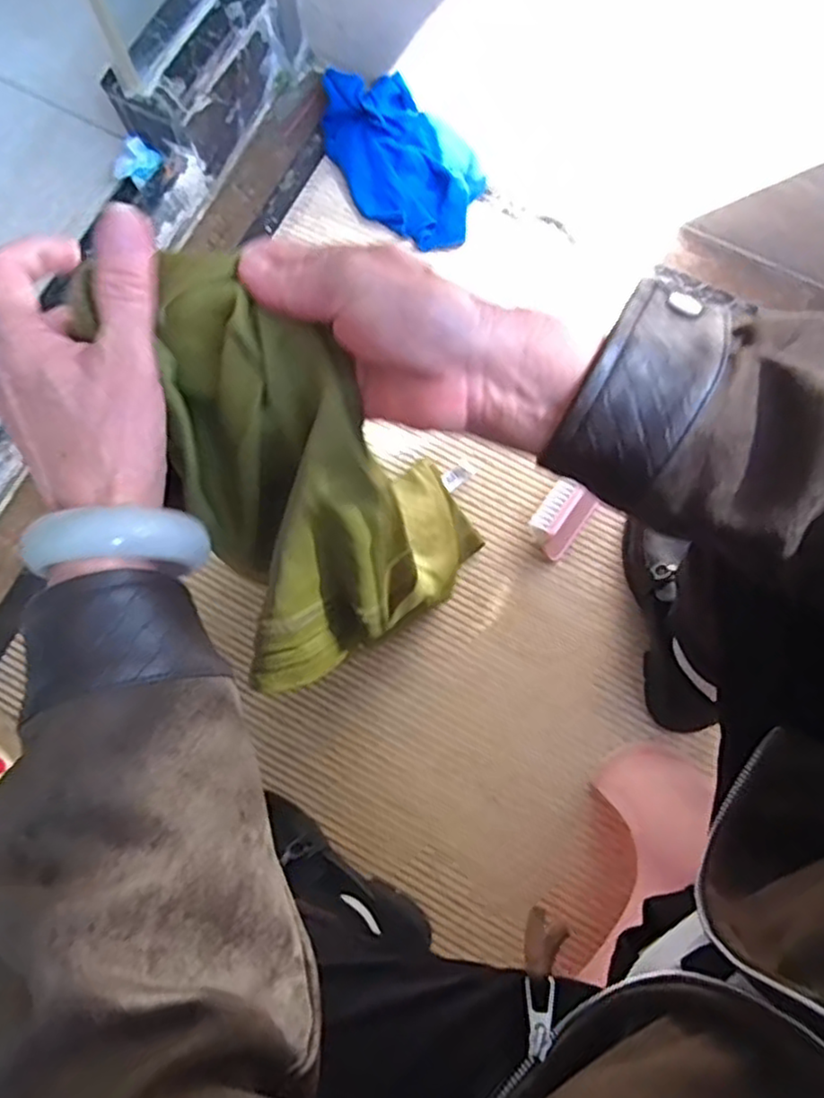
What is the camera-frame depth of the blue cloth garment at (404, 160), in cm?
83.4
